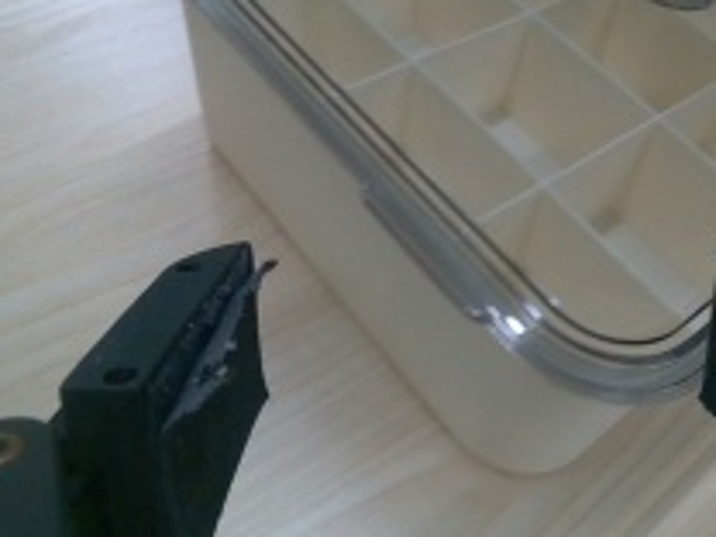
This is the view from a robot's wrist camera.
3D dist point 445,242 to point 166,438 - 4 in.
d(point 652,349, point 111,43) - 10 in.
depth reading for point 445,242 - 6 in.
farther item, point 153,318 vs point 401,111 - Point 401,111.
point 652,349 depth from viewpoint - 6 in.
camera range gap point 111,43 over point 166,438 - 9 in.
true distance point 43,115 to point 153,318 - 9 in.
